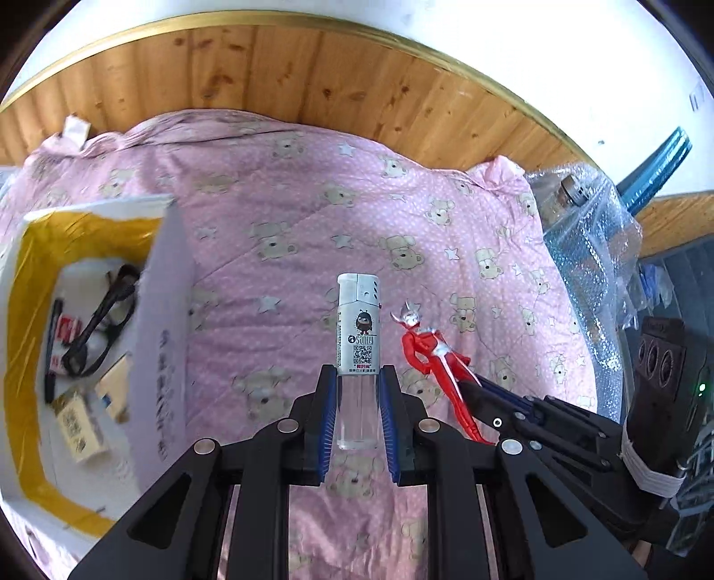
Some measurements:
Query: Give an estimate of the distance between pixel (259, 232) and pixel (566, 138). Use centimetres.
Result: 62.3 centimeters.
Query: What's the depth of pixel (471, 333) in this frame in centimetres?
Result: 36.4 centimeters.
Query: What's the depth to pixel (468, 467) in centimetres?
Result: 5.9 centimeters.
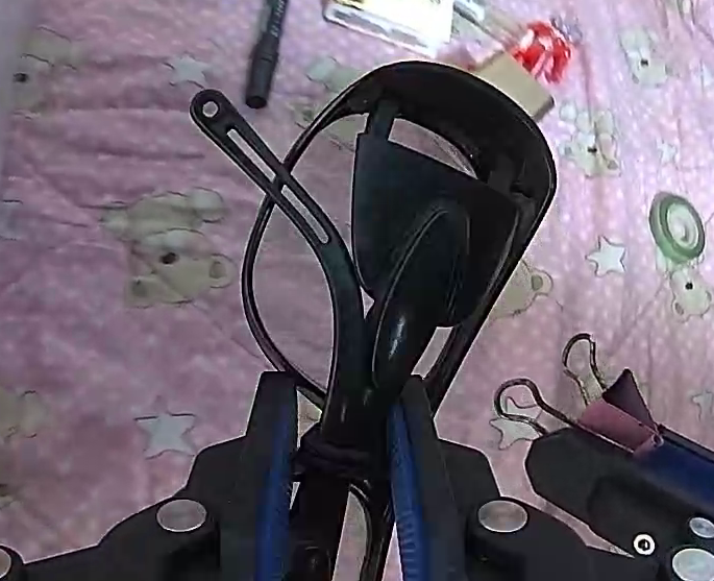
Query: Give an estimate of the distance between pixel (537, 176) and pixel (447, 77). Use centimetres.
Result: 2.6 centimeters.
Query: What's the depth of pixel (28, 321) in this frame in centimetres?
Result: 25.8 centimeters.
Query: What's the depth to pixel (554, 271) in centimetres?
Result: 36.1 centimeters.
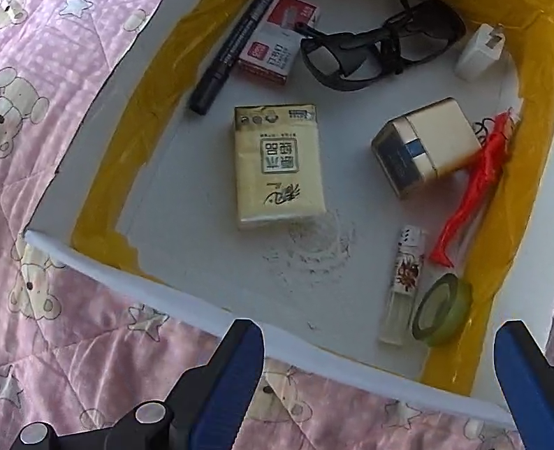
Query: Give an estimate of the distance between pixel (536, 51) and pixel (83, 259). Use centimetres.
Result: 33.5 centimeters.
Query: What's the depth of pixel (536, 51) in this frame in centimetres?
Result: 27.0 centimeters.
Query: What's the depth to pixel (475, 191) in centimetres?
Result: 25.8 centimeters.
